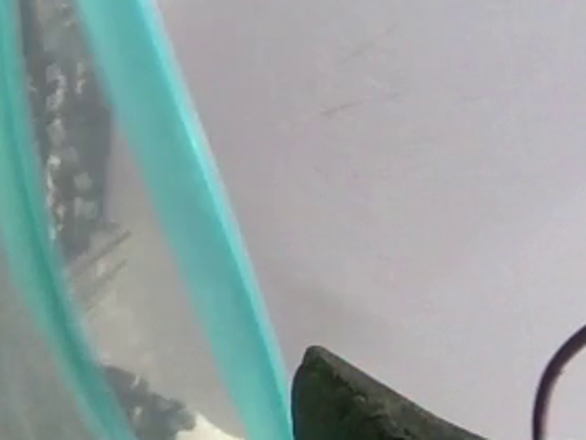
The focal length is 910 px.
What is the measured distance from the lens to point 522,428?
830 millimetres

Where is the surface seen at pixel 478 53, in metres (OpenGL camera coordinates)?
(0.138, 0.130, -0.759)

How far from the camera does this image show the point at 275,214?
0.823m

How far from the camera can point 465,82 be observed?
76.6 centimetres

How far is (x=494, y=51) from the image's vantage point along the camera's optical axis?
0.756 meters

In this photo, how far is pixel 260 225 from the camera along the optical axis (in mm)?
829

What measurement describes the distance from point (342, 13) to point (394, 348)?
293 millimetres

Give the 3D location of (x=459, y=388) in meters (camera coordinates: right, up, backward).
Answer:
(0.137, -0.146, -0.832)

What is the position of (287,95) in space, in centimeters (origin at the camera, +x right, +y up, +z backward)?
(-0.8, 10.6, -79.3)

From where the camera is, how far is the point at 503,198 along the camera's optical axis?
2.573 feet

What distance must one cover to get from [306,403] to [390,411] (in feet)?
0.098

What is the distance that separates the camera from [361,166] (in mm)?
798

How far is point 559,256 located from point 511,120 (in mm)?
116

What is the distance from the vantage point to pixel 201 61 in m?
0.799

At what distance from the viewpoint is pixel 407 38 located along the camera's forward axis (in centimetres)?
76.5
